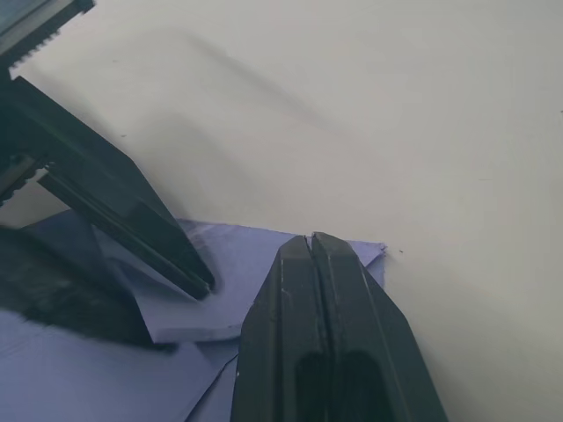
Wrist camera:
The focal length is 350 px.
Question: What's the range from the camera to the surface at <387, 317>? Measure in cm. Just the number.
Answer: 6.5

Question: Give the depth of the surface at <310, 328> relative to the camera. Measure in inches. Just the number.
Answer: 2.4

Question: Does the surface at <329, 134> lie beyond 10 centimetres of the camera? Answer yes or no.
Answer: Yes.

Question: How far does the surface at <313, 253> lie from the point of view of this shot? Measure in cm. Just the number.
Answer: 8.1

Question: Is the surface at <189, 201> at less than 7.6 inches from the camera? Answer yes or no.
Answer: Yes.

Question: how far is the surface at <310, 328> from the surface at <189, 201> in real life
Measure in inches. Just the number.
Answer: 3.1

